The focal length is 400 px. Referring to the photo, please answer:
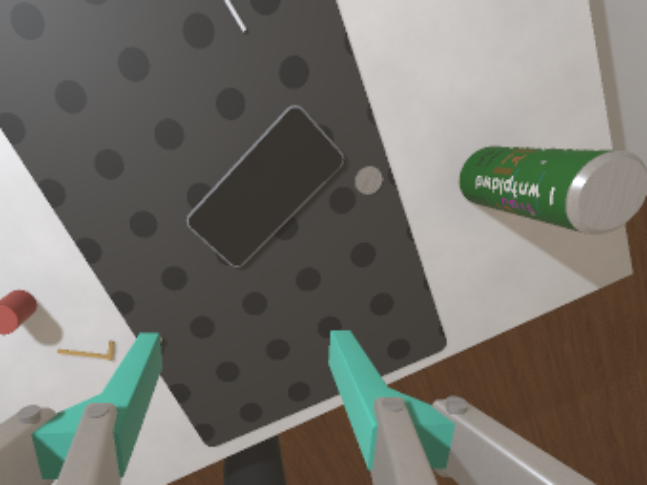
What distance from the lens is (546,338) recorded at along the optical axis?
1.59 m

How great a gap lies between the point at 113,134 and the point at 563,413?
1.95 meters

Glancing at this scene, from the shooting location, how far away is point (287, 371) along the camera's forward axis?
1.372 feet

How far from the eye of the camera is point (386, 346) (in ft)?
1.44

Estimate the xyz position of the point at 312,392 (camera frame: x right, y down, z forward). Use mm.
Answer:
(-15, 168, 432)

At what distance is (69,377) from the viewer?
365mm

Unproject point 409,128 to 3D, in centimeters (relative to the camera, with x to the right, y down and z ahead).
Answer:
(7.3, -9.9, 38.6)

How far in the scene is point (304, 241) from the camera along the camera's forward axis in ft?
1.27

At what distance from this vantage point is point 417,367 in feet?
1.49

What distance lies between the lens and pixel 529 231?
0.44m

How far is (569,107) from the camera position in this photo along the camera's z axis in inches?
16.38
